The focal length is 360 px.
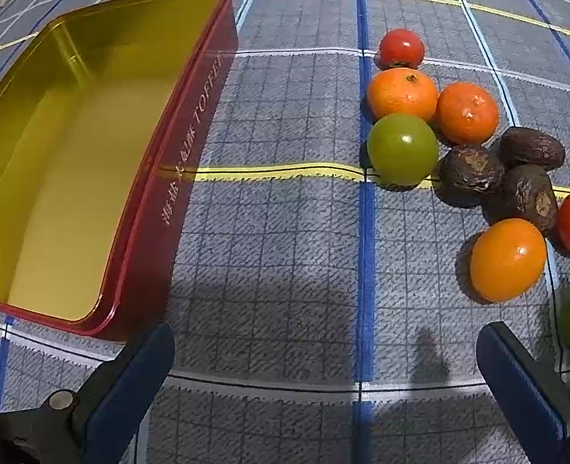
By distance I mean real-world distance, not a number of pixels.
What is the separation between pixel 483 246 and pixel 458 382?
0.203ft

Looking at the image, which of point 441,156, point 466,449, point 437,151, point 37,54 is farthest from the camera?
point 37,54

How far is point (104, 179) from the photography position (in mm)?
200

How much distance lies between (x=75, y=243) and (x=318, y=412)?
15.7 centimetres

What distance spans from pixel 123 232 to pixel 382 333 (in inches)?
4.54

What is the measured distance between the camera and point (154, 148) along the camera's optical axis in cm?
14.5

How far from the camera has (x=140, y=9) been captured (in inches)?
8.72

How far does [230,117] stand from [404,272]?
13.7cm

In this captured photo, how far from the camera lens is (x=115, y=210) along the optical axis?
18.9 cm

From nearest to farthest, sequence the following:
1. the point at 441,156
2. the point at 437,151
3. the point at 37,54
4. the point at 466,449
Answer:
1. the point at 466,449
2. the point at 437,151
3. the point at 441,156
4. the point at 37,54

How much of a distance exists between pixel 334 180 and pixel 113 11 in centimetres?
22.2

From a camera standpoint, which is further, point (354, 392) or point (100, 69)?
point (100, 69)

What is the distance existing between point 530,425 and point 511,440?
8.5cm

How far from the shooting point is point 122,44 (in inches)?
9.85

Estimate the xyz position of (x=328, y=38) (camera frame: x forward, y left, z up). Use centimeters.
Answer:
(24.1, -3.0, 14.5)

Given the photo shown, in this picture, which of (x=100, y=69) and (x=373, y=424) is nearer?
(x=373, y=424)

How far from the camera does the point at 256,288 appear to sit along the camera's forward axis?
6.44 inches

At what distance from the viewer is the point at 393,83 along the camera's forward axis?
6.90 inches

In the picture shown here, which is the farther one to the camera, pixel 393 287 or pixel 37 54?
pixel 37 54

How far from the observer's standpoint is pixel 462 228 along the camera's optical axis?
167 mm

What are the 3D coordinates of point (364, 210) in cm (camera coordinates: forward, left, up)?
(17.7, -4.0, 1.1)

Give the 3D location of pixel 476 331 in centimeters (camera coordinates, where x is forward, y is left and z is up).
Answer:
(14.5, -8.8, -4.7)

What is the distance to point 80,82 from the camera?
9.71 inches
